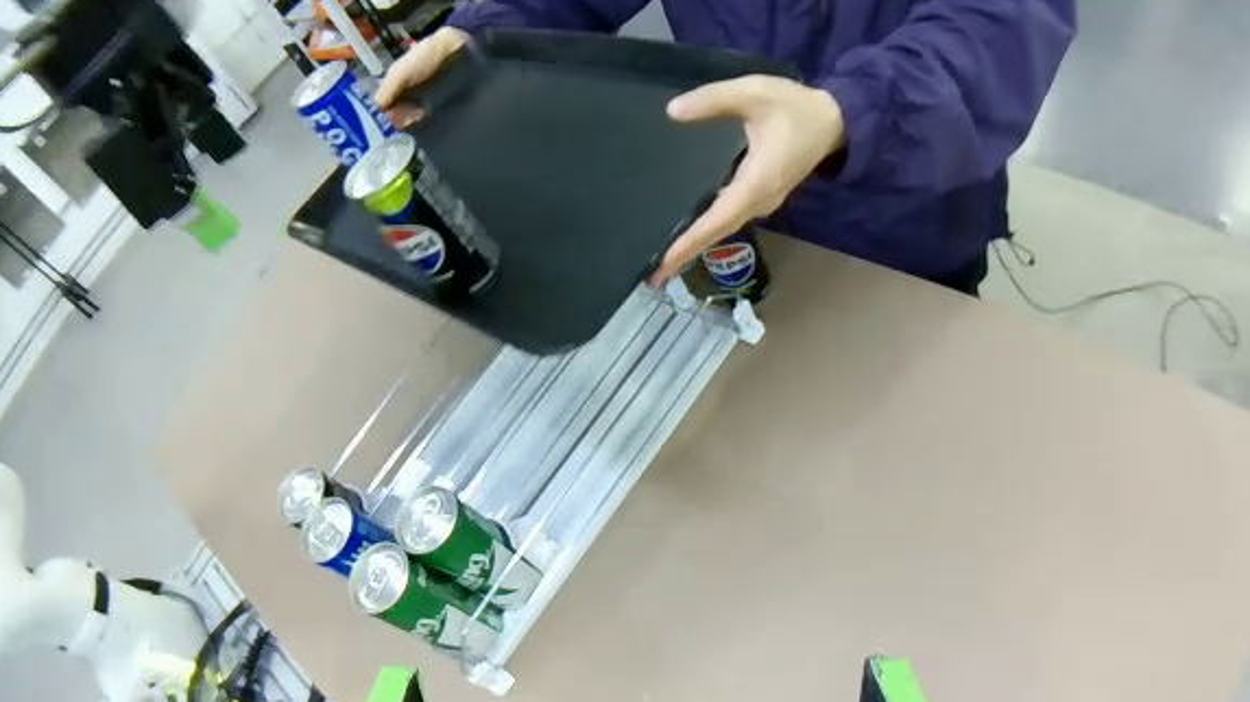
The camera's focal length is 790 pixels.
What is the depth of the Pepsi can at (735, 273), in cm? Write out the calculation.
True size ~ 4.5 cm
Edges: (716, 283), (763, 260)
Size in pixels = sqrt((763 - 716)**2 + (283 - 260)**2) = 52 px
Distance = focal length * true size / size in pixels = 790 * 4.5 / 52 = 68.4 cm
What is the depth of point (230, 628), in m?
0.909
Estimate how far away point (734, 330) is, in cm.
68.1
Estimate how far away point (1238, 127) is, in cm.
164.0
